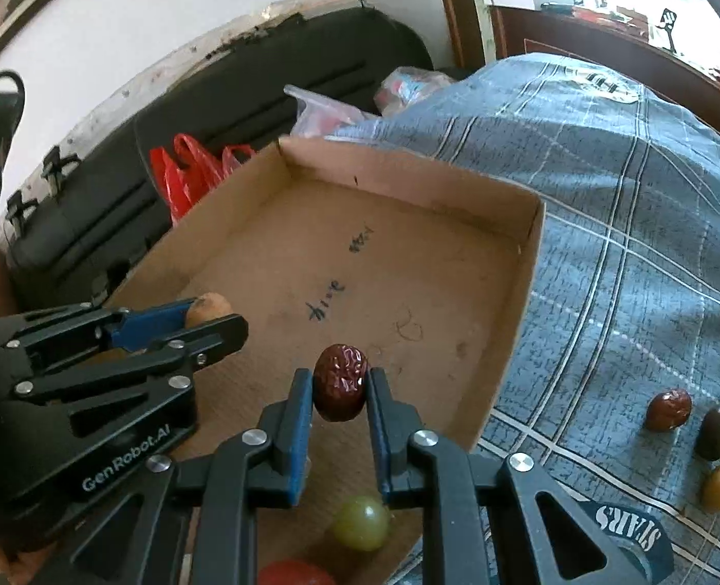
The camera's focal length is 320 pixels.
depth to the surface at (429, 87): 70.2 cm
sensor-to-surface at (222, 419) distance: 14.3 cm
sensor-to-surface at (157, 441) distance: 6.4 cm
